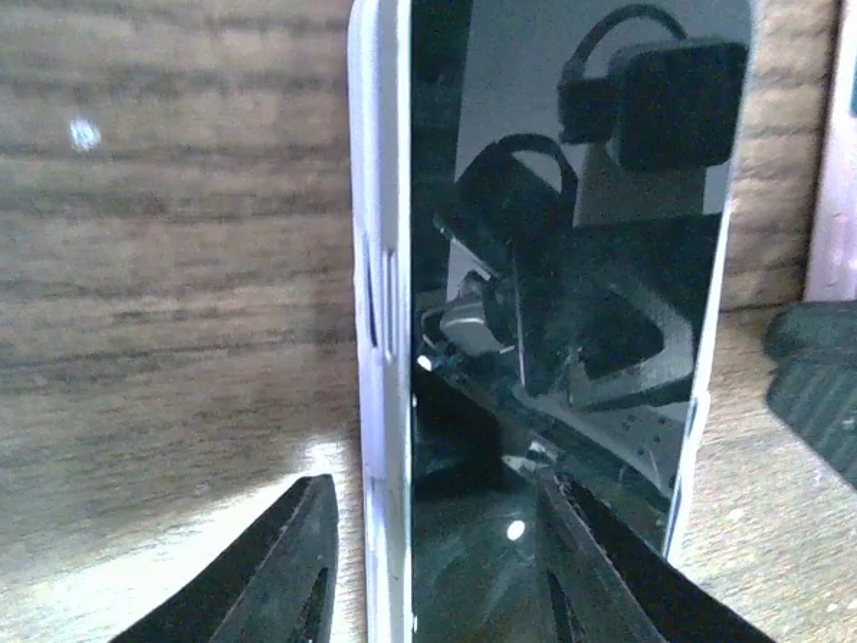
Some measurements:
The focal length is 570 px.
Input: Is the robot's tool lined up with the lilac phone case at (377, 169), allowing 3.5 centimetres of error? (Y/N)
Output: N.
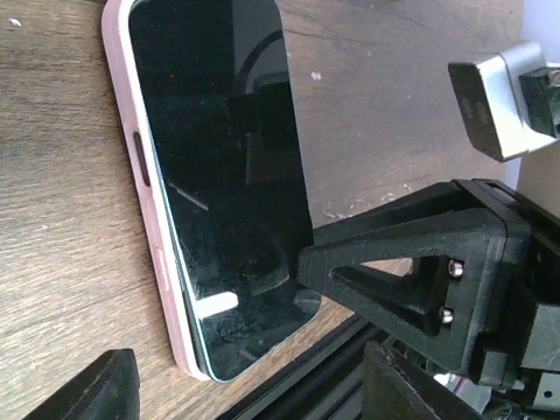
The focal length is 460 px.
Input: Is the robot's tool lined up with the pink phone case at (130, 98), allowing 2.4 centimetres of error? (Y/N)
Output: N.
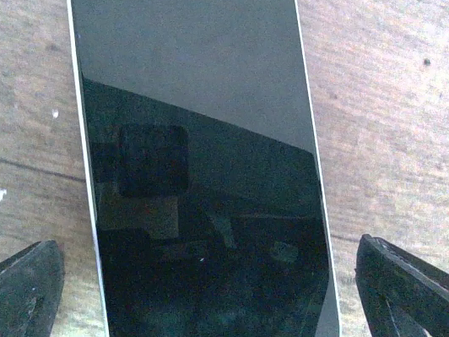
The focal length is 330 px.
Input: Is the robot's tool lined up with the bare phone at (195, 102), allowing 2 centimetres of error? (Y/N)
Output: N.
